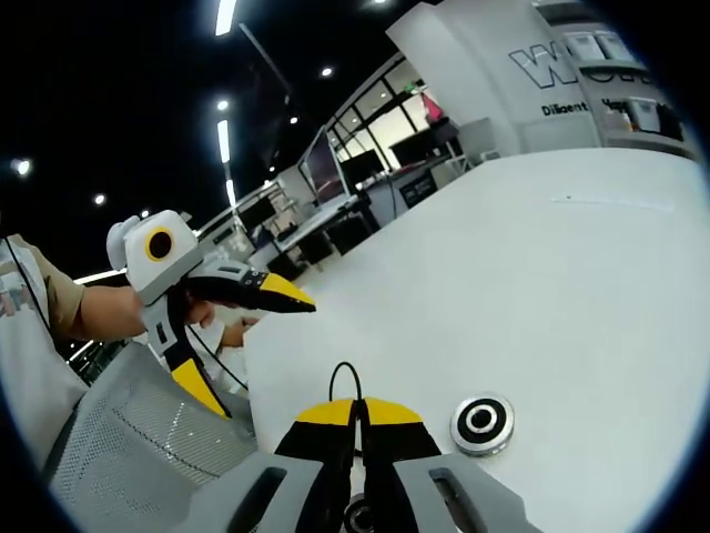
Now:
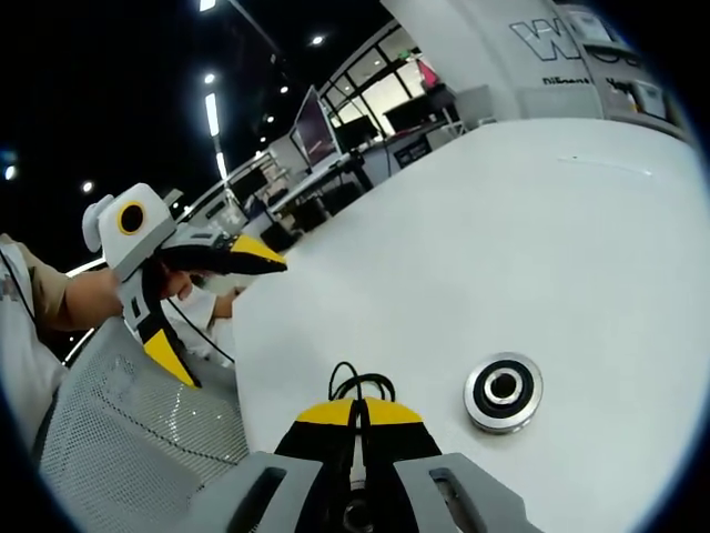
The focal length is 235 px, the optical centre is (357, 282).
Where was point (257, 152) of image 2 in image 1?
[266, 181]
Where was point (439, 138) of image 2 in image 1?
[443, 173]
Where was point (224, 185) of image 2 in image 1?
[232, 213]
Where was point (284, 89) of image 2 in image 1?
[294, 120]
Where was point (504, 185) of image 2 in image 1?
[500, 232]
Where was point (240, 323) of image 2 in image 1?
[253, 354]
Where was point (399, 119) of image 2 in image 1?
[405, 153]
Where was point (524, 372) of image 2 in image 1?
[499, 408]
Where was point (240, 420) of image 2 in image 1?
[254, 444]
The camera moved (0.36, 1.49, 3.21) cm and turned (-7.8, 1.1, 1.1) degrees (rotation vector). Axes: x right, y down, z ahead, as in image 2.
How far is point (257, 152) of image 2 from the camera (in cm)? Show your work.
Same point in image 1: (266, 181)
Lens distortion: too large to triangulate
Depth by eye ≈ 414.1 cm
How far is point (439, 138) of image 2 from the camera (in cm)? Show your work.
Same point in image 1: (443, 173)
Lens distortion: too large to triangulate
Depth by eye ≈ 178.6 cm
